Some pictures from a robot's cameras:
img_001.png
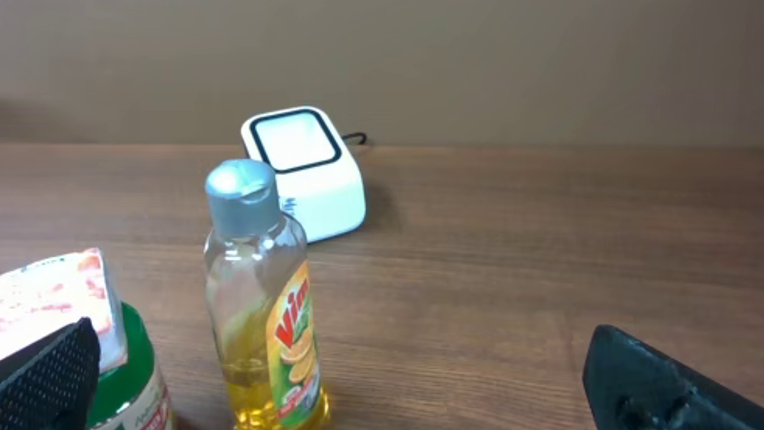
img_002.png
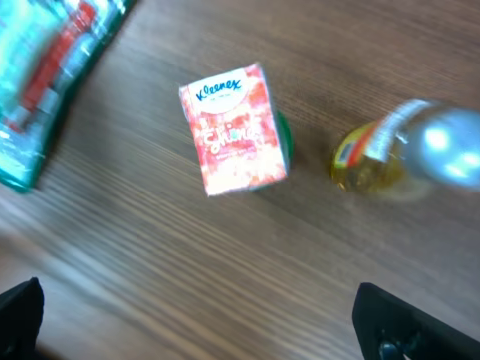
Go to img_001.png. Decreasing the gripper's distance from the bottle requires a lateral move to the left.
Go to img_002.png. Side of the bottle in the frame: right.
